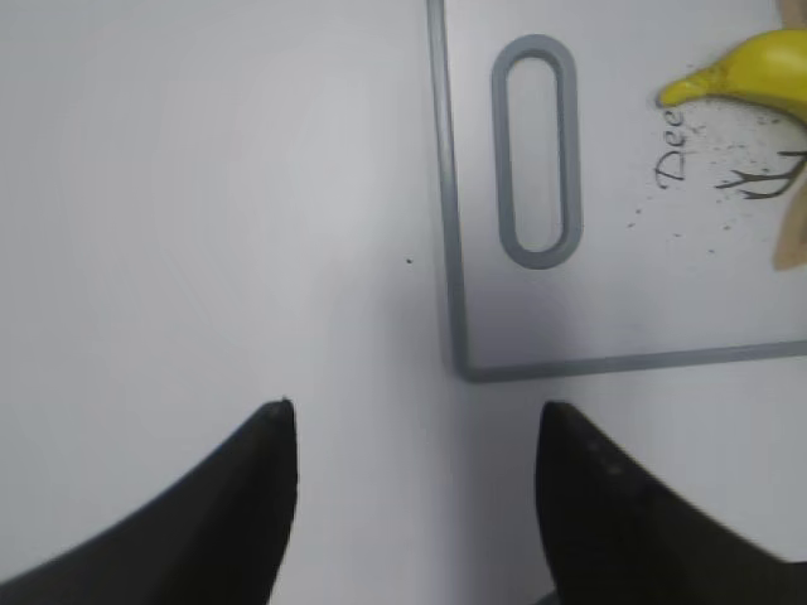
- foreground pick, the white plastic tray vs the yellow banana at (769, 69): the yellow banana
